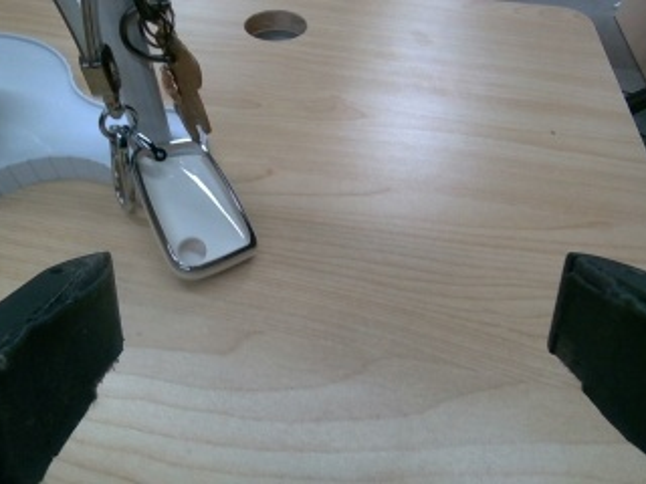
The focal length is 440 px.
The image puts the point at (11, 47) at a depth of 286 mm.
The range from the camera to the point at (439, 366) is 180 mm.
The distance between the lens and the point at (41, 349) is 61 mm.
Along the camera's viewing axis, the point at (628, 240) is 227 mm out.
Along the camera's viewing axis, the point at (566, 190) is 247 mm out.
